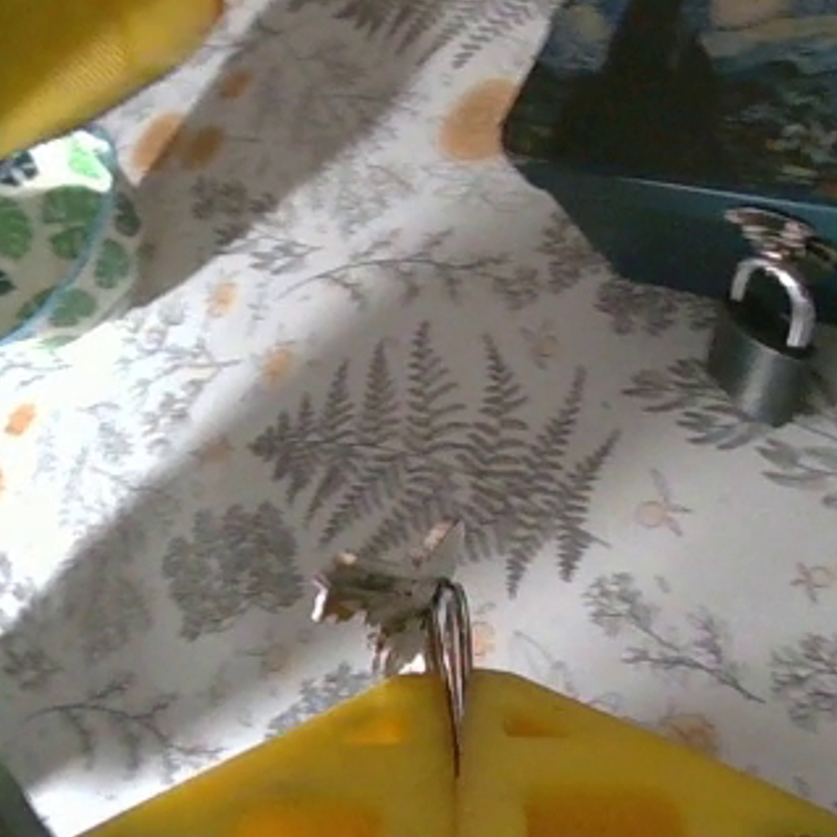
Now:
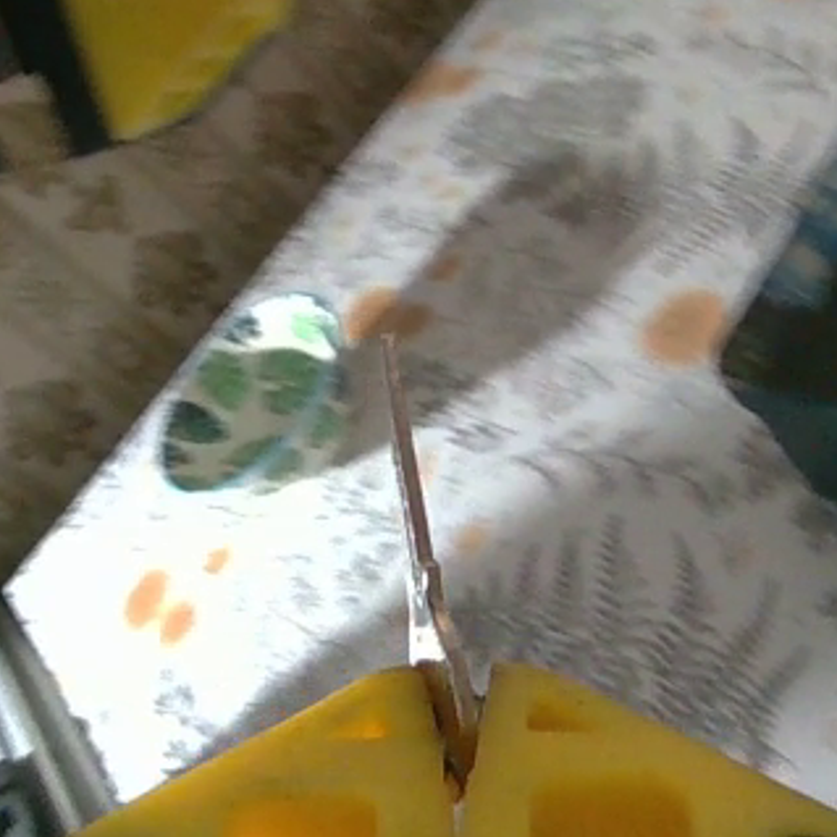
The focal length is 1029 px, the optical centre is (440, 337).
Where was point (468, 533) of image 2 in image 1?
[275, 359]
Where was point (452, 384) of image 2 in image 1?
[250, 206]
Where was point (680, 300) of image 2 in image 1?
[478, 92]
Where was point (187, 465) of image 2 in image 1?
out of view
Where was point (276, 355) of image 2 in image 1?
[57, 194]
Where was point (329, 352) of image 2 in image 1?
[109, 183]
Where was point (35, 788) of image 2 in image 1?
out of view
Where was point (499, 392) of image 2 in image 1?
[299, 209]
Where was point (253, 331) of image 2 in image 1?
[28, 171]
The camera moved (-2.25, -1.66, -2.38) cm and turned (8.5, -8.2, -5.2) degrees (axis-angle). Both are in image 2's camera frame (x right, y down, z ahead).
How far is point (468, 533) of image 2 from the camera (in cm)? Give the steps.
Same point in image 1: (275, 359)
Lens distortion: small
Without the rotation = (275, 359) rotated by (-8.5, 8.2, 5.2) degrees = (414, 504)
Parallax in x = 414 - 468 = -54 px
Pixels from centre = 414 - 440 = -26 px
Depth = (focal length * move right - pixels from centre * move ahead) / parallax = (1029 * (-2.25) - (-26) * (-2.38)) / (-54) = (-2315.25 - 61.88) / (-54) = -2377.13 / (-54) = 44.0 cm
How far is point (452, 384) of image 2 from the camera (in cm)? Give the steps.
Same point in image 1: (250, 206)
Lens distortion: small
Without the rotation = (250, 206) rotated by (-8.5, 8.2, 5.2) degrees = (406, 351)
Parallax in x = 406 - 452 = -46 px
Pixels from centre = 406 - 440 = -34 px
Depth = (focal length * move right - pixels from centre * move ahead) / parallax = (1029 * (-2.25) - (-34) * (-2.38)) / (-46) = (-2315.25 - 80.92) / (-46) = -2396.17 / (-46) = 52.1 cm
